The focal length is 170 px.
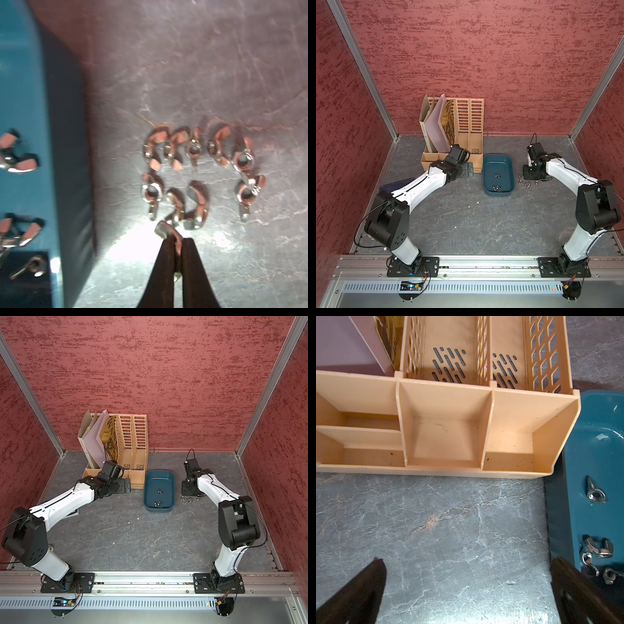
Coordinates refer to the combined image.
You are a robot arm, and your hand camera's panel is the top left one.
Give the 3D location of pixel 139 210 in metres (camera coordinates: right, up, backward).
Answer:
(-0.013, -0.050, -0.169)

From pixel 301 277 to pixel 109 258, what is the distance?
0.188 meters

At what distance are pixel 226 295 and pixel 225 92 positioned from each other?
0.183 metres

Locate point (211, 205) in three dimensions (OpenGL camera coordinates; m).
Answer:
(0.054, -0.045, -0.156)

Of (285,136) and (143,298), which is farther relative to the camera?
(285,136)

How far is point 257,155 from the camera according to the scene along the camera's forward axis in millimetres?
144

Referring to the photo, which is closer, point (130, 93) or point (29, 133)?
point (130, 93)

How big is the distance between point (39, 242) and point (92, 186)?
8.0cm

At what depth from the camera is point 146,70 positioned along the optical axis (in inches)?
6.02

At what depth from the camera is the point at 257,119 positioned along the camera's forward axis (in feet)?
0.460

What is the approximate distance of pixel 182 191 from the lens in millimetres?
159

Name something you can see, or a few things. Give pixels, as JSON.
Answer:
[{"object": "silvery wing nut", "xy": [165, 230]}]

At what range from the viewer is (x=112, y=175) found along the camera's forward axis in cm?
17.0

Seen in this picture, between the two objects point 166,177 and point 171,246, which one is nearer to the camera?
point 171,246

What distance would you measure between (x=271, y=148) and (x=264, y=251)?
0.092 meters

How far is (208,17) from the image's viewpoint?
138 millimetres

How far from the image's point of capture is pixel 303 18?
0.125m

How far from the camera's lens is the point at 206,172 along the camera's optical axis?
0.153 meters
